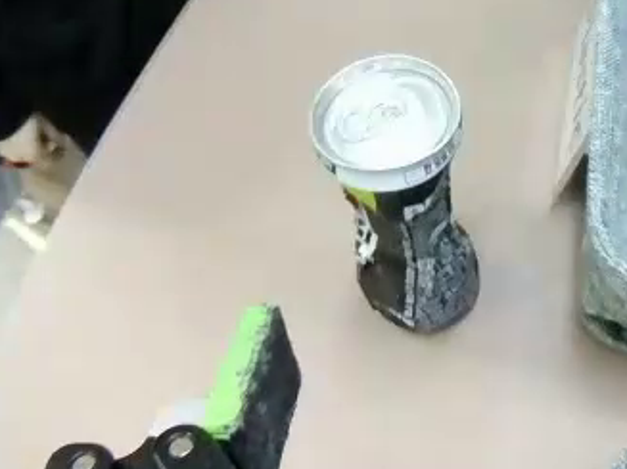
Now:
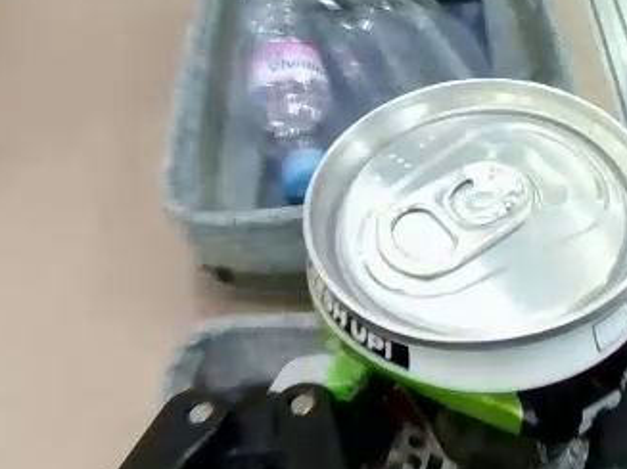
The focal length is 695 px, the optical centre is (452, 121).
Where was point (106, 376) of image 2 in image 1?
[444, 443]
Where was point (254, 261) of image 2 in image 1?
out of view
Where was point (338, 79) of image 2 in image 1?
out of view
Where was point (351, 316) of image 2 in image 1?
moved
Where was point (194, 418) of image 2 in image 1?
on the gripper
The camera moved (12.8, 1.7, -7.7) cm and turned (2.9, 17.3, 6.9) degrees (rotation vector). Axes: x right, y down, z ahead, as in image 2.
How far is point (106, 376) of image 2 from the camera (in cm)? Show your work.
In image 1: (444, 443)
Lens distortion: too large to triangulate
Estimated depth ≈ 34.3 cm
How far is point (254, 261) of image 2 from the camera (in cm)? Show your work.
In image 1: out of view, so can't triangulate
Estimated depth ≈ 34.3 cm
